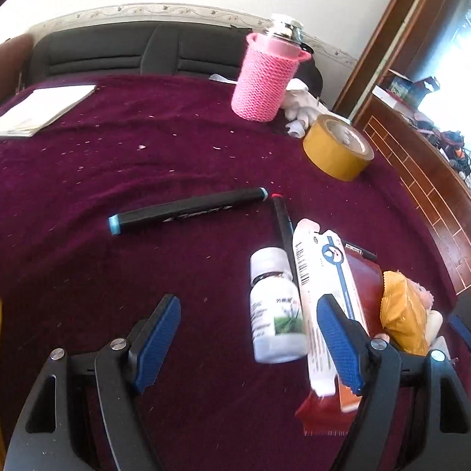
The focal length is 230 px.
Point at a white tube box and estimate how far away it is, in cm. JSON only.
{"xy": [323, 285], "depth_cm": 14.8}
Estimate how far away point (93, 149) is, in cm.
19.9
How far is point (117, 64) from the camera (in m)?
0.75
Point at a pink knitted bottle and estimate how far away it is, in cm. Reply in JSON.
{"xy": [268, 78], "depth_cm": 26.4}
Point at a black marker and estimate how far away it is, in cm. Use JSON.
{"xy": [190, 211], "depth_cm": 17.9}
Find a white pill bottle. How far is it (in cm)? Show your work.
Location: (275, 308)
Endpoints: (249, 309), (300, 301)
Size in pixels = √((300 - 249)² + (309 - 301)²) = 52 px
Actual size ≈ 3.3 cm
Depth = focal length · actual size / size in pixels = 230 · 3.3 / 52 = 14.6 cm
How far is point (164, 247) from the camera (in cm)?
16.4
